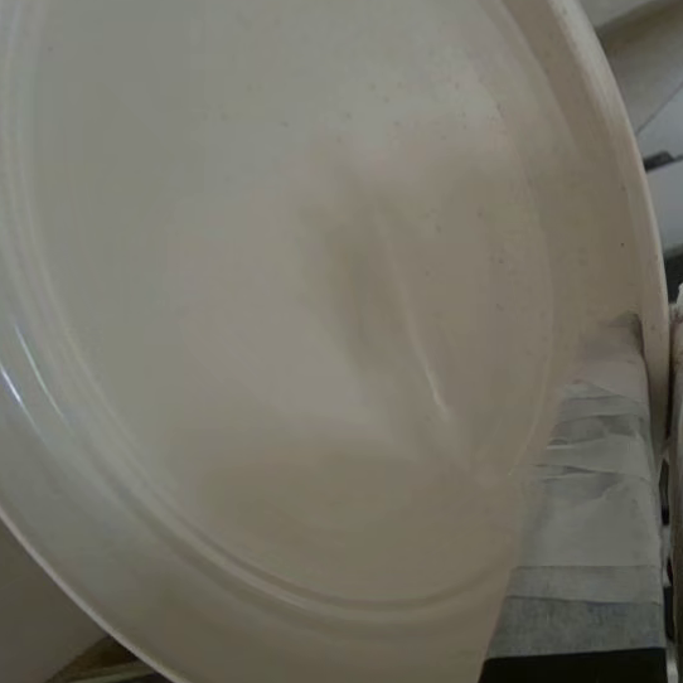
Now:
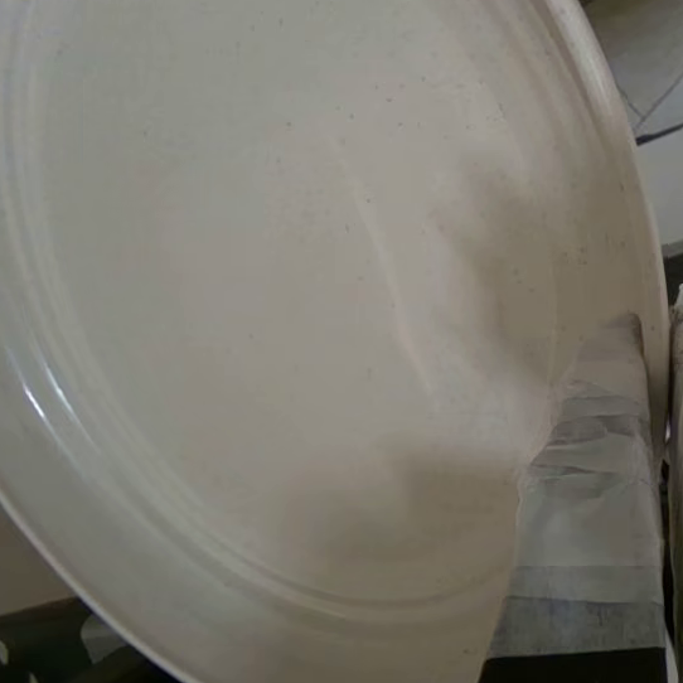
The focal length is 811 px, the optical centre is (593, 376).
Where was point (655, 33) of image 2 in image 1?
[639, 71]
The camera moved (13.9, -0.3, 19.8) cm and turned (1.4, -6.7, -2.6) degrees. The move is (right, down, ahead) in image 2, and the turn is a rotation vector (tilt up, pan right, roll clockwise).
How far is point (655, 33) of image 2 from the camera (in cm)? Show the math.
Match in image 1: (639, 71)
Lens distortion: small
With the camera's turn undone = (639, 71) rotated by (-1.4, 6.7, 2.6) degrees = (748, 94)
Disparity in x = 748 − 655 = 93 px
Pixels from centre = 748 − 593 = 155 px
Depth = (focal length × move right − pixels from centre × move ahead) / disparity = (811 × 13.9 − 155 × 19.8) / 93 = (11272.9 − 3069) / 93 = 8203.9 / 93 = 88.2 cm
